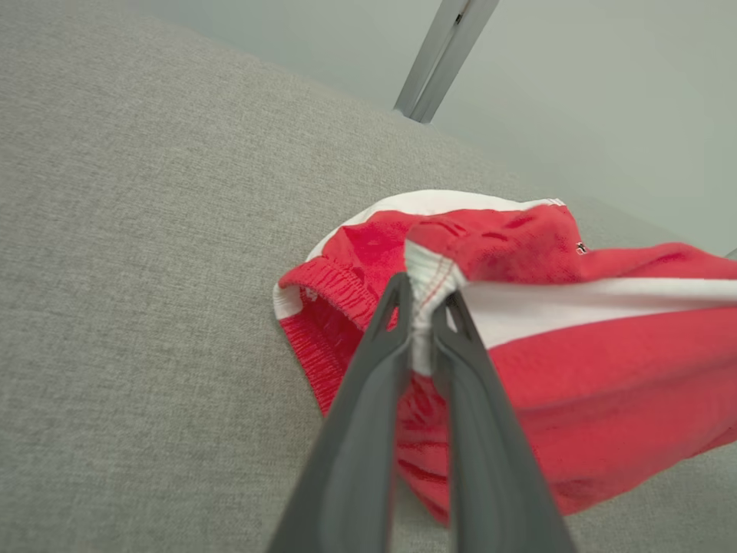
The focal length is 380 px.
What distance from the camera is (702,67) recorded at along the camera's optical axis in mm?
573

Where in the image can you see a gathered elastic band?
[320, 295]

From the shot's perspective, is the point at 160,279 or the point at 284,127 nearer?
the point at 160,279

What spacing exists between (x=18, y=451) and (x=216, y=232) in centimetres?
11.3

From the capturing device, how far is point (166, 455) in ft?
0.467

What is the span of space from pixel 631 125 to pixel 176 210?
81.2 centimetres

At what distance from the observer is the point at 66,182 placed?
18.7cm

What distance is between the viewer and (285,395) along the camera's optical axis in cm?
16.7

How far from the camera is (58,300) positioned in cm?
15.7

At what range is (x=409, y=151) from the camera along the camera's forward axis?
0.328 meters

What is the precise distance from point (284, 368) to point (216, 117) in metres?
0.180

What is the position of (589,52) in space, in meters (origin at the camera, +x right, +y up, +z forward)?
(0.371, 0.377, 0.573)

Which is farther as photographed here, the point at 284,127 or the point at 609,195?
the point at 609,195

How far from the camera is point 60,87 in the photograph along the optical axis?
0.222 meters

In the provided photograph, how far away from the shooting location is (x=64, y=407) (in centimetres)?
14.0

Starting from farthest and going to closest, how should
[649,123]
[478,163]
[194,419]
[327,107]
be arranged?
[649,123]
[478,163]
[327,107]
[194,419]

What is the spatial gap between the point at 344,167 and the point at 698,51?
0.717 meters

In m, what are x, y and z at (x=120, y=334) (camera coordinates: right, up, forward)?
(-0.098, -0.023, 0.158)
